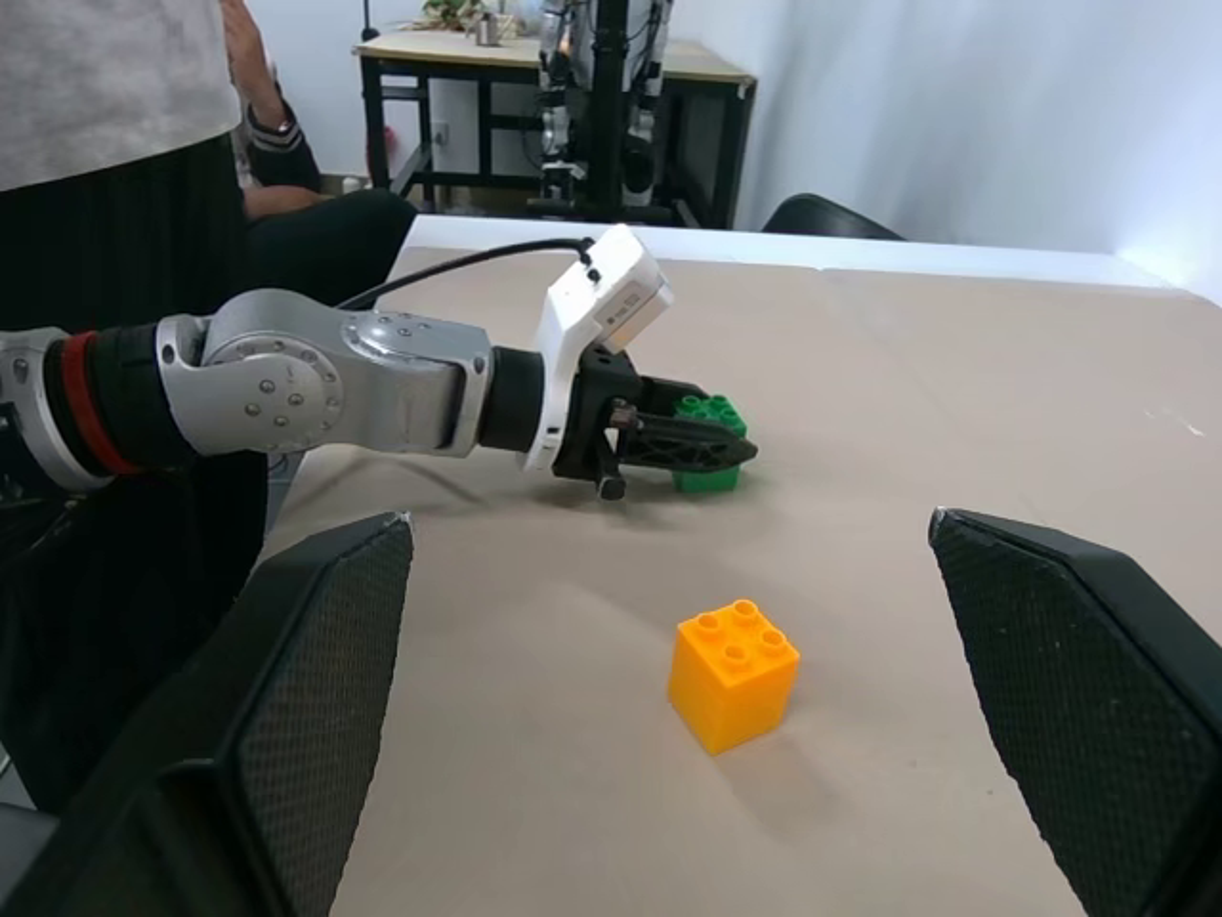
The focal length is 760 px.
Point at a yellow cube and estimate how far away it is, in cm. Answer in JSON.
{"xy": [736, 663], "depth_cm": 24.1}
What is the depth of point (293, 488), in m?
0.364
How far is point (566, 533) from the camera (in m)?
0.352
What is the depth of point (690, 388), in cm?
38.0
